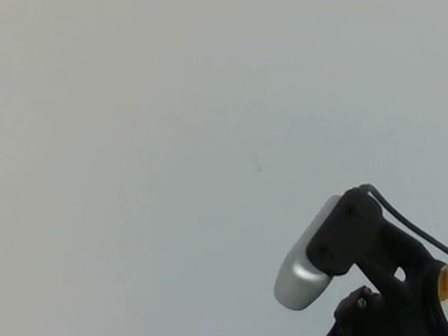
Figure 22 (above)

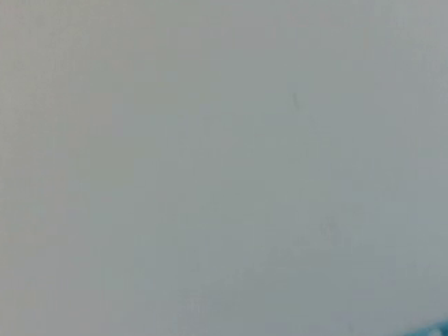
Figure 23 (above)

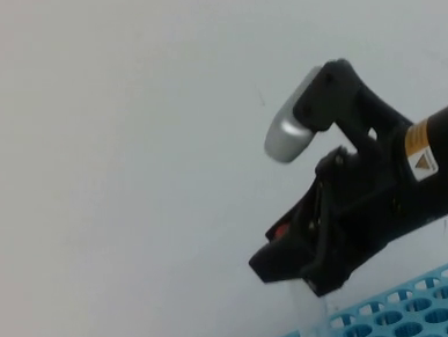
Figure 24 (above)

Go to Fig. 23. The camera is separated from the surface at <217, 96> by 63 centimetres.
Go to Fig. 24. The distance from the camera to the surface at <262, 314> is 70 centimetres.
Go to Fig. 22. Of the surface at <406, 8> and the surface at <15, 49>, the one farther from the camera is the surface at <406, 8>.
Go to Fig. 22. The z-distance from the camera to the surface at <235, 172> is 66 centimetres.
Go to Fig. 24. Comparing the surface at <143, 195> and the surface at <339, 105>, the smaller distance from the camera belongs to the surface at <339, 105>.
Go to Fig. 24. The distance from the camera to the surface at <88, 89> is 60 centimetres.
